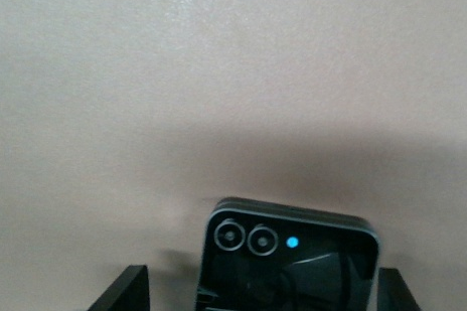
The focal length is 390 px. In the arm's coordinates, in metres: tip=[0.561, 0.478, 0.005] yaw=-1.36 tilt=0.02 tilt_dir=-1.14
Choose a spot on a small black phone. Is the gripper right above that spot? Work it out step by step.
Small black phone: pixel (284, 294)
Where the gripper would land: (266, 277)
Offset right in the image ~ 0.007 m
Offset up in the image ~ -0.004 m
Image right, in the arm's axes = (cos(yaw), sin(yaw)) = (cos(-1.36), sin(-1.36)) = (0.209, -0.978)
Image up, in the arm's axes = (-sin(yaw), cos(yaw)) = (0.978, 0.209)
Move = offset right * image right + offset up * image up = 0.007 * (0.209, -0.978) + (-0.004) * (0.978, 0.209) = (-0.002, -0.008) m
Goal = tip + move = (0.561, 0.478) + (-0.002, -0.008) = (0.559, 0.470) m
Distance to move = sqrt((-0.002)**2 + (-0.008)**2) = 0.008 m
Lined up (within 0.02 m)? 0.008 < 0.02, so yes
